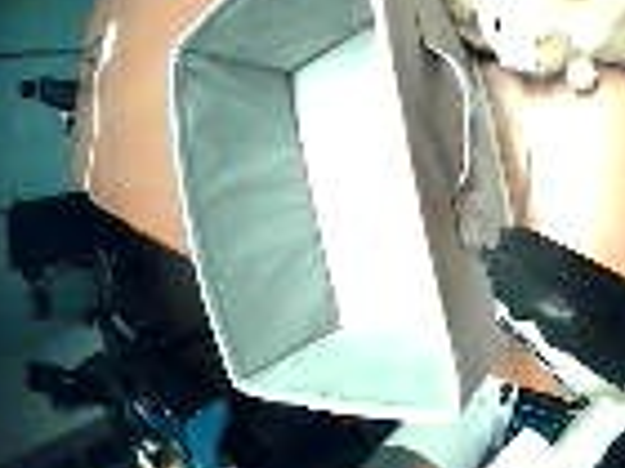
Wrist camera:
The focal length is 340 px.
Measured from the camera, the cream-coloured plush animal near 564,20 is 15.8cm away.
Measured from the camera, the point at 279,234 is 38.3cm away.
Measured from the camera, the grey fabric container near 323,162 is 40.1cm away.
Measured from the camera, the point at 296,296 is 38.1cm away.
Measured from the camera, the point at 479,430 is 27.8cm away.
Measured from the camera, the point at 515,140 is 24.6cm away.
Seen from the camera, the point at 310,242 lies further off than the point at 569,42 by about 24.0cm.
